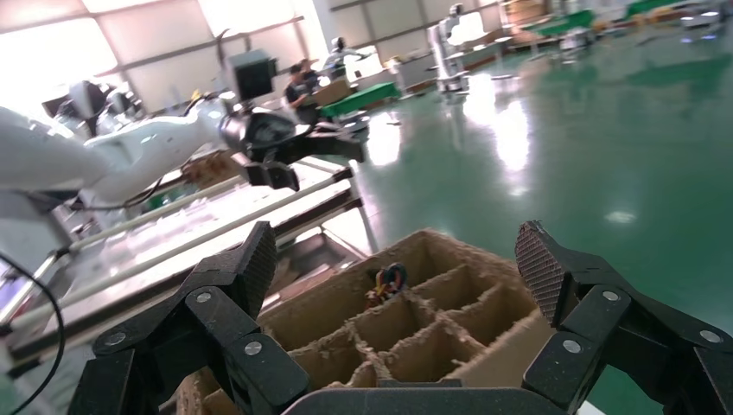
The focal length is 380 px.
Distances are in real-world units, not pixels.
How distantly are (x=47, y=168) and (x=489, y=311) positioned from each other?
24.73 inches

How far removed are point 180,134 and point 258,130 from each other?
230mm

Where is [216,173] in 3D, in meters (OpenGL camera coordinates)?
(-0.954, 0.240, -2.349)

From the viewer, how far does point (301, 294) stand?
53.9 centimetres

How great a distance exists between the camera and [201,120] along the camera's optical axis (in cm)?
62.5

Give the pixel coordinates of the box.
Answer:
[485,341]

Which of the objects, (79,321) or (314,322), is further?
(79,321)

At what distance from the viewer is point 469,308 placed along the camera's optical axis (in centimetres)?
44.8

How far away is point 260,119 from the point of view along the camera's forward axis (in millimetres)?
479

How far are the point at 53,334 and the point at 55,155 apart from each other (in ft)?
2.438

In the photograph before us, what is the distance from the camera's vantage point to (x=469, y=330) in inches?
17.68

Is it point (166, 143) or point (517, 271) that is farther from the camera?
point (166, 143)

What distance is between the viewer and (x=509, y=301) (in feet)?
1.521

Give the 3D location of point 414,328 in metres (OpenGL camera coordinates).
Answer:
(0.060, -0.156, -0.502)

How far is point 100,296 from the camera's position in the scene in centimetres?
110.8

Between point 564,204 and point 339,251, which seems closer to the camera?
point 339,251

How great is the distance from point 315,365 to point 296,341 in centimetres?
8.4

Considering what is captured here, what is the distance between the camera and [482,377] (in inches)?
13.55
